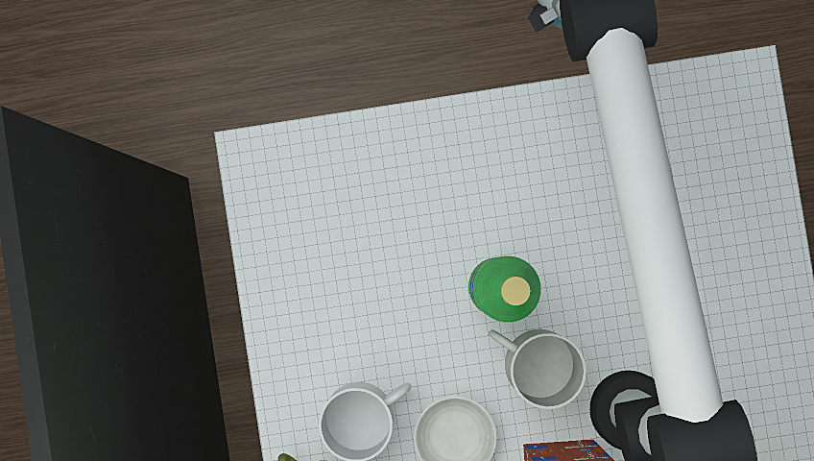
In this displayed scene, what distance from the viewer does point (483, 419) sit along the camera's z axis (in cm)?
150.9

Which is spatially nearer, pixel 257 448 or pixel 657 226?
pixel 657 226

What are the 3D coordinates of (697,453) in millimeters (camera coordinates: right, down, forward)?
(266, 205, 1076)

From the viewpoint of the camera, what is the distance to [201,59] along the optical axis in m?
2.152

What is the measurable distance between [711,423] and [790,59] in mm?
1233

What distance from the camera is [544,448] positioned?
4.846 feet

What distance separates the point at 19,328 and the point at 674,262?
65.3cm

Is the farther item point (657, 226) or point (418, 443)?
point (418, 443)

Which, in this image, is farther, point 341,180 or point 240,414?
point 240,414

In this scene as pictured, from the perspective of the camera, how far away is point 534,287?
131.9cm

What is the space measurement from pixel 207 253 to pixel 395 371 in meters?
0.720

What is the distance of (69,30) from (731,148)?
124.5cm

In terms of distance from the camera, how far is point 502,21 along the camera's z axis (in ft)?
7.045

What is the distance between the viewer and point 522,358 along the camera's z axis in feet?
4.991

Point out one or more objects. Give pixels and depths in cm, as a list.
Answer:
- bottle (505,288): 122.8 cm

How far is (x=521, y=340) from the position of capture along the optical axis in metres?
1.458

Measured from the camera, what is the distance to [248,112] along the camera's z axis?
2148mm

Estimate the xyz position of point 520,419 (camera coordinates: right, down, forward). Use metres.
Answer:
(0.148, 0.245, 1.523)
